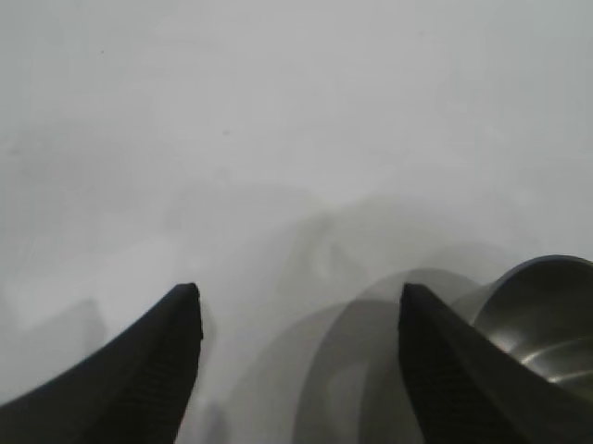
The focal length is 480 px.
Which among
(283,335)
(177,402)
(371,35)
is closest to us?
(177,402)

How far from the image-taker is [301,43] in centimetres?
35.1

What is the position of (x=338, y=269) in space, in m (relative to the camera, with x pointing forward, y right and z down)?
(0.303, 0.023, 0.038)

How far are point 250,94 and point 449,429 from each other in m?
0.26

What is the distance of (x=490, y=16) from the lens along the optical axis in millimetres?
478

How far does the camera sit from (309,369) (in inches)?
10.69

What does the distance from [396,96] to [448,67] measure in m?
0.08

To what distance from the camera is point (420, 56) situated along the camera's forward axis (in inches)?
16.52

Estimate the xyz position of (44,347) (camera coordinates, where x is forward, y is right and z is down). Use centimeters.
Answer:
(20.9, -11.2, 6.0)

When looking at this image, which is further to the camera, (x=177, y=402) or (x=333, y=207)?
(x=333, y=207)

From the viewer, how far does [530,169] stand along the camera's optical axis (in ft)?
1.46

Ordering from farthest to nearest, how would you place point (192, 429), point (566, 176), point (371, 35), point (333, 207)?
1. point (566, 176)
2. point (371, 35)
3. point (333, 207)
4. point (192, 429)

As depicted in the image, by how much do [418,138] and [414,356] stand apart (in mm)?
293

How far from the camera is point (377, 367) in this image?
29.4 centimetres

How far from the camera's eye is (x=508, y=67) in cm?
47.3

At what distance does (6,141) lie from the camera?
227mm

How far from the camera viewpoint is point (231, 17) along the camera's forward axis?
0.32 metres

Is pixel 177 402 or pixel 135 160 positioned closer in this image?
pixel 177 402

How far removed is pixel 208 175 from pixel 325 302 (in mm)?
103

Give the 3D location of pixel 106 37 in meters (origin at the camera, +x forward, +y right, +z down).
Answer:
(0.271, -0.110, -0.097)

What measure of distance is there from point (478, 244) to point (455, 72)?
164mm

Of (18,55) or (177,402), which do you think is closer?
(177,402)

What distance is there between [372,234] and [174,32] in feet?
0.59
